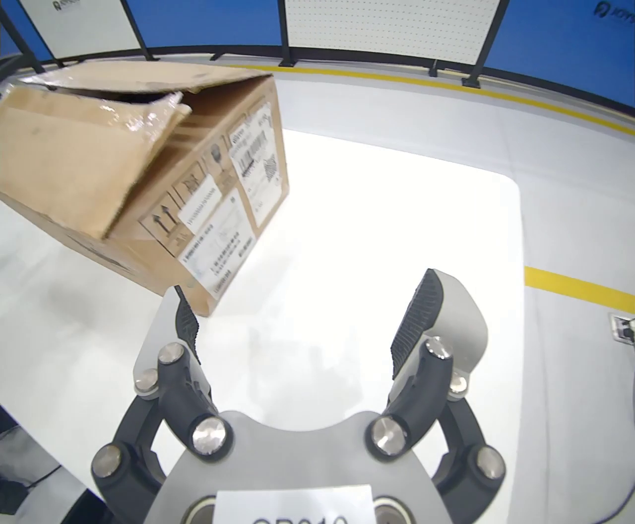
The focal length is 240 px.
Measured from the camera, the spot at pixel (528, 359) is 723 mm away.
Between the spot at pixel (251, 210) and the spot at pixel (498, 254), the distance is 325 mm.
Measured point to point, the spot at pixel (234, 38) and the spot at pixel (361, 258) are 2693 mm apart.
